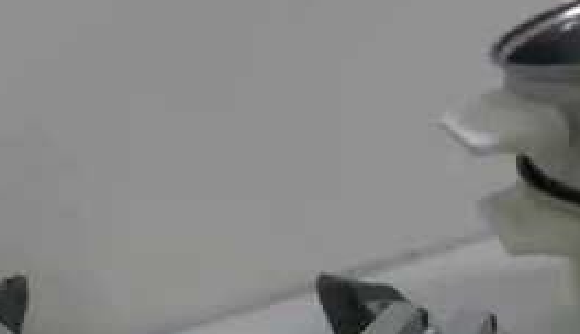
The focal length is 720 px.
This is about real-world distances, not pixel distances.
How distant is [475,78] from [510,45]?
24.5 centimetres

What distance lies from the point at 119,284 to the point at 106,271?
2.0cm

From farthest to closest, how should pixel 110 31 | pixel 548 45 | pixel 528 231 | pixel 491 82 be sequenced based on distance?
pixel 491 82 → pixel 110 31 → pixel 548 45 → pixel 528 231

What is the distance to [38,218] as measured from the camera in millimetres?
724

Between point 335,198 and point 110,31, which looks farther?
point 335,198

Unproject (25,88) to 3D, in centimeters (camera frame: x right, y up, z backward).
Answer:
(-26.6, 7.8, -69.1)

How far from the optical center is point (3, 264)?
2.403 feet

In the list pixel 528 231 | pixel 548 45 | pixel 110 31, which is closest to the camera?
pixel 528 231

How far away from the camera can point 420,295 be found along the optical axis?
0.68 m

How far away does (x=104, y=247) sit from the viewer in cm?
73.8

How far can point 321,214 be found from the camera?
749mm

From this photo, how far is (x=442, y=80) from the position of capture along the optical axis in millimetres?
728

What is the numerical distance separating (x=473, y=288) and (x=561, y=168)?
0.922ft

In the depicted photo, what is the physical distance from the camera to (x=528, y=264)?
0.68m

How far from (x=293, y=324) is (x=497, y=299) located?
17.3 cm

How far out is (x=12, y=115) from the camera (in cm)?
69.6

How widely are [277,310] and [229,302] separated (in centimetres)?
6.4

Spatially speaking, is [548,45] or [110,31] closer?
[548,45]

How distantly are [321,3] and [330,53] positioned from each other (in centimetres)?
4.9

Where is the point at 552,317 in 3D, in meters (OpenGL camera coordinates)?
(0.187, -0.109, -0.591)

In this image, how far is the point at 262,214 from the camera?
74.3cm

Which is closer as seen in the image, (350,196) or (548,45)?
(548,45)

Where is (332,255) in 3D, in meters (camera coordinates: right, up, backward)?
(0.038, -0.089, -0.761)
